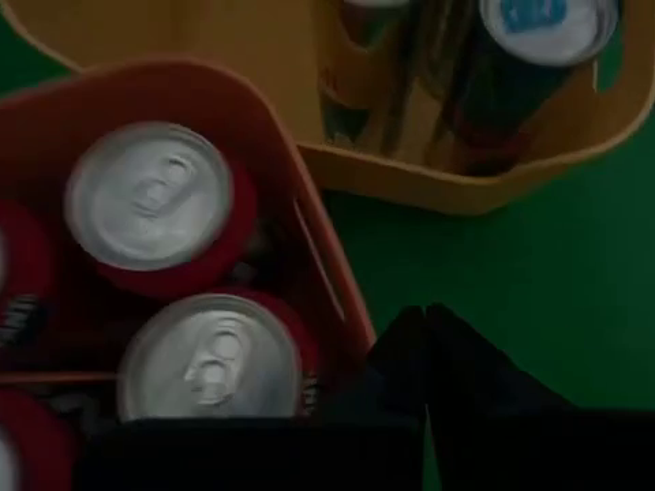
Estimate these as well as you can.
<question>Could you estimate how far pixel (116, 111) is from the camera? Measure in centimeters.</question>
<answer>20.0cm.</answer>
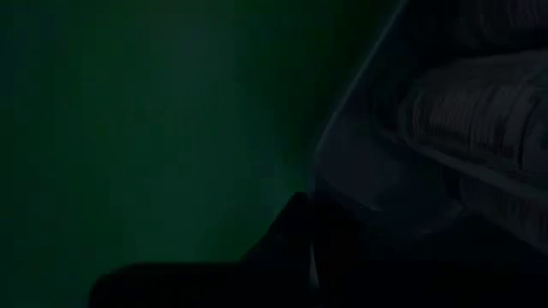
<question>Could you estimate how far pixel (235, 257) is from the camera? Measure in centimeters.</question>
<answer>23.6cm.</answer>
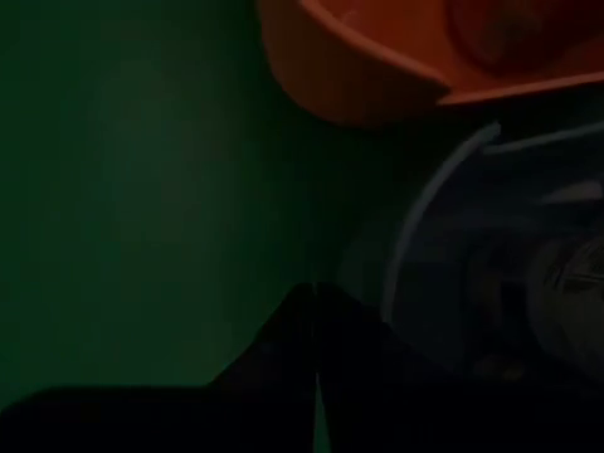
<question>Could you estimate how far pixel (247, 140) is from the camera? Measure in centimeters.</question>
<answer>20.5cm.</answer>
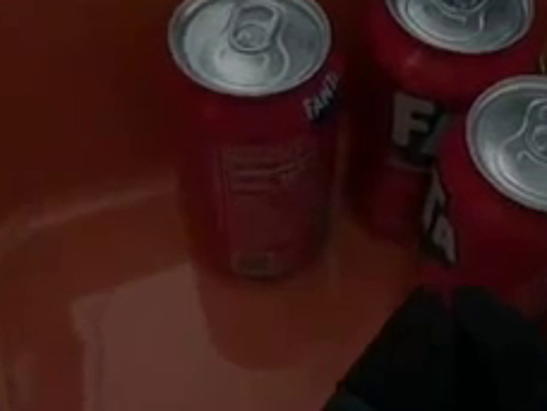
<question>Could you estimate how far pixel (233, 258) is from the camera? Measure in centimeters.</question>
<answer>33.6cm.</answer>
